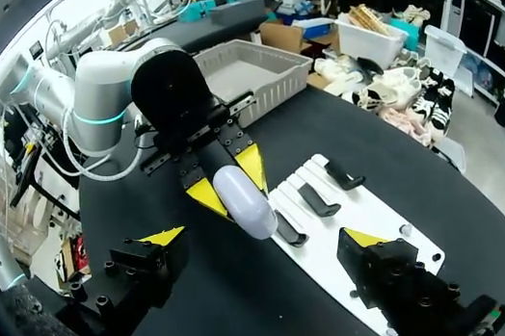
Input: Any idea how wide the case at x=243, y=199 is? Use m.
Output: Approximately 0.024 m.
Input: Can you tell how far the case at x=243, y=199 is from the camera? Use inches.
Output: I'd estimate 4.6 in.
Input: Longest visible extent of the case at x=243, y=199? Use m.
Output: It measures roughly 0.054 m.
